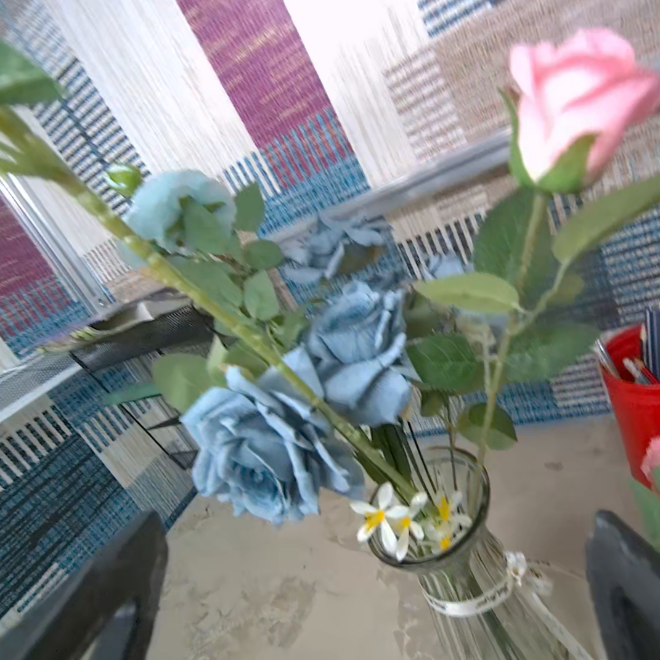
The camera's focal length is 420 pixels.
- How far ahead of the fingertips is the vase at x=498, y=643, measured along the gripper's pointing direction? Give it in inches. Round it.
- 5 in along the approach axis.
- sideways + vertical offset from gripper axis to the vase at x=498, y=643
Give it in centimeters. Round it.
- Shift 8 cm right and 28 cm down.
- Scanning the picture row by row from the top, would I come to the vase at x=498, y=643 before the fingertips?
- No.
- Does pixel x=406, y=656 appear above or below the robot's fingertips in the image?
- In the image, pixel x=406, y=656 is below the robot's fingertips.
